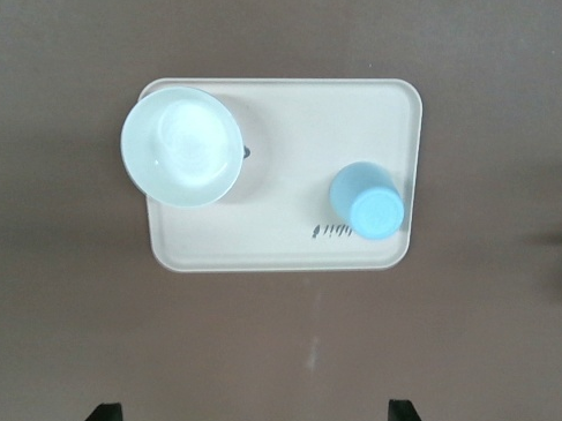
**Is the white bowl seen at (181,137)'s width bigger than 5 centimetres?**
Yes

